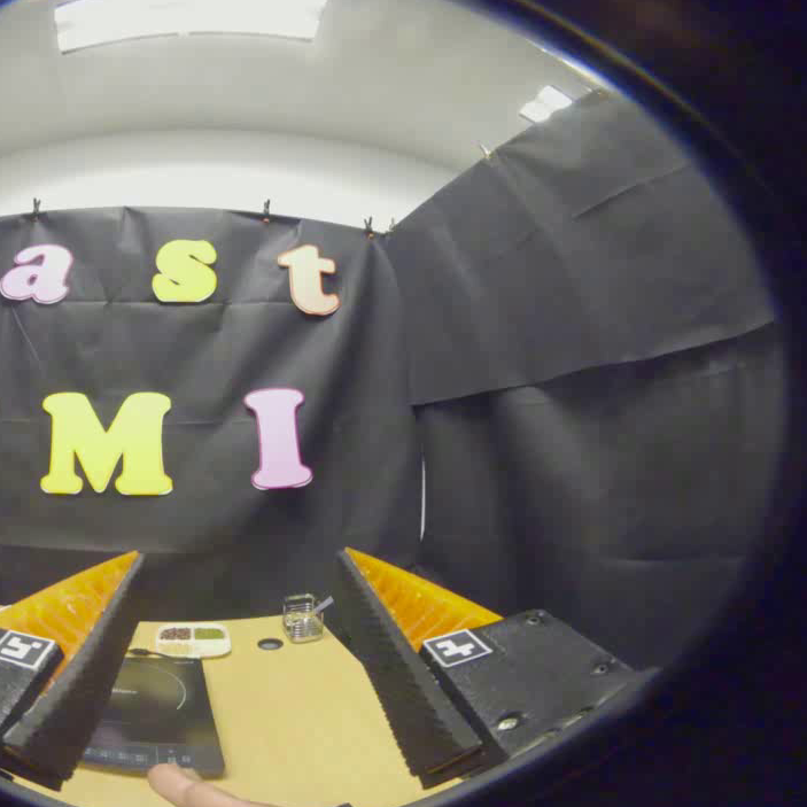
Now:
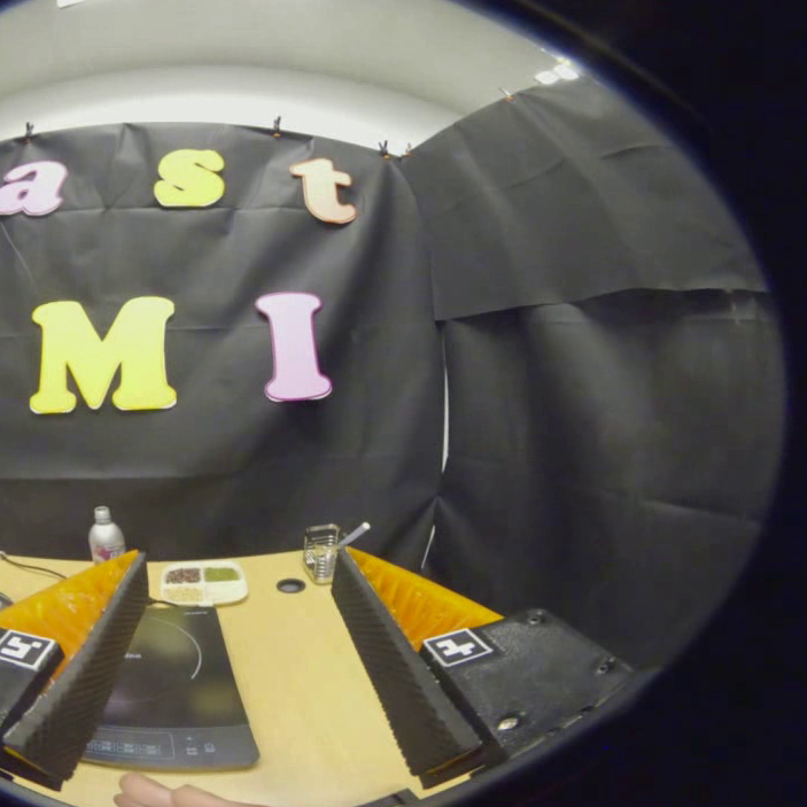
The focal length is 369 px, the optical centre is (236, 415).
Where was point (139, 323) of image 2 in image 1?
[139, 417]
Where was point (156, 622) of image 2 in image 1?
[150, 668]
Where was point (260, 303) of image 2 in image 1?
[248, 399]
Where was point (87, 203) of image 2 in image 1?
[91, 295]
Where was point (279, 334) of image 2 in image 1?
[265, 429]
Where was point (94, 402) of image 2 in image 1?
[99, 486]
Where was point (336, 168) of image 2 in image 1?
[321, 254]
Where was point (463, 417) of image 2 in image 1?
[436, 494]
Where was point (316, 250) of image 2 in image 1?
[301, 343]
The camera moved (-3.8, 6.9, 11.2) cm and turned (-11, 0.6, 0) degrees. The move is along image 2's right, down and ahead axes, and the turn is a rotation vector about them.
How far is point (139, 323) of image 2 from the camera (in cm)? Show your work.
In image 1: (139, 417)
Lens distortion: too large to triangulate
Depth by eye ≈ 86.6 cm
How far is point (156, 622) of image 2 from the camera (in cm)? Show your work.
In image 1: (150, 668)
Lens distortion: too large to triangulate
Depth by eye ≈ 45.8 cm
